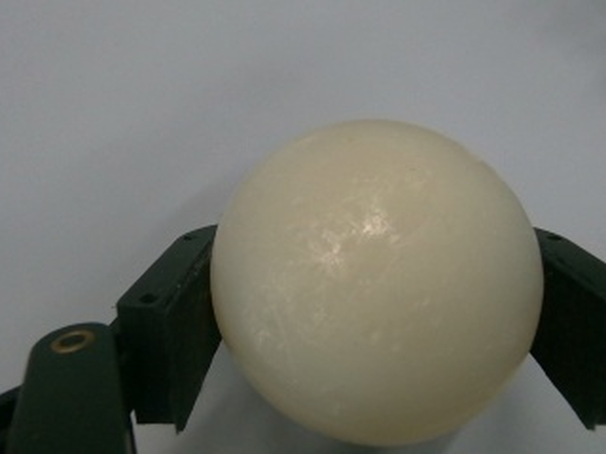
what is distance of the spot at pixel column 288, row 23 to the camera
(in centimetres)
16.5

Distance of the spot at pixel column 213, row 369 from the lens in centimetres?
10.8

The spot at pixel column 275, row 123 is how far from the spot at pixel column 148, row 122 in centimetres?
4.4

